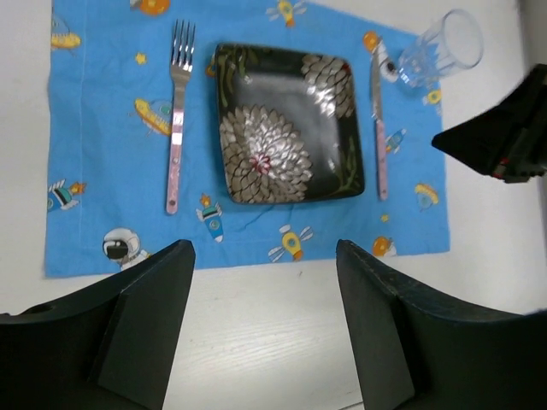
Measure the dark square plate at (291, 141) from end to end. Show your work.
Physical size ≈ 19.2 cm
Endpoints: (284, 49), (295, 202)
Size in pixels = √((295 − 284)² + (202 − 49)²) = 153 px
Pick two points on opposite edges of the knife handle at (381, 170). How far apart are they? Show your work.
Physical size ≈ 12.2 cm
Endpoints: (379, 119), (383, 200)
Size in pixels = √((383 − 379)² + (200 − 119)²) = 81 px
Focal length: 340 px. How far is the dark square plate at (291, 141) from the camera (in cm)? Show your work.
Distance from the camera = focal length × physical size ÷ size in pixels = 340 × 19.2 ÷ 153 = 42.7 cm
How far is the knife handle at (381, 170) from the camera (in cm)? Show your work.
Distance from the camera = focal length × physical size ÷ size in pixels = 340 × 12.2 ÷ 81 = 51.2 cm
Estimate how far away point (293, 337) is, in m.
0.41
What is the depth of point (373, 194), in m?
0.48
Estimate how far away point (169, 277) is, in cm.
11.8
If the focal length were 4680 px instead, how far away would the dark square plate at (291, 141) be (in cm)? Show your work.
Distance from the camera = focal length × physical size ÷ size in pixels = 4680 × 19.2 ÷ 153 = 587.3 cm
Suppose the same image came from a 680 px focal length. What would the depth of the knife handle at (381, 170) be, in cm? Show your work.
Distance from the camera = focal length × physical size ÷ size in pixels = 680 × 12.2 ÷ 81 = 102.4 cm
